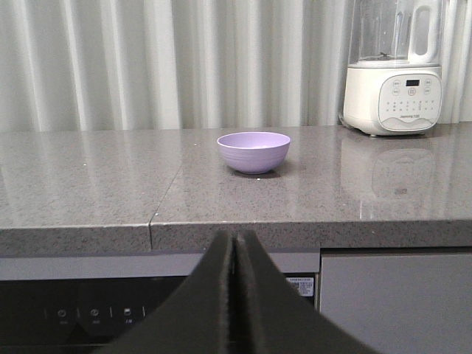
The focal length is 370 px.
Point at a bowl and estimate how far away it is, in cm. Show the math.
Location: (253, 153)
Edges: (220, 153), (286, 153)
Size in pixels = 286 - 220 = 66 px
Real size: about 11.4 cm
Distance from the camera = focal length * real size / size in pixels = 370 * 11.4 / 66 = 63.9 cm
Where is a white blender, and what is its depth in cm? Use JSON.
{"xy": [394, 91], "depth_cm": 84.3}
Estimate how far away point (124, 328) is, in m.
0.543
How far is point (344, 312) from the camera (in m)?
0.530
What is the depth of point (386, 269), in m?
0.507
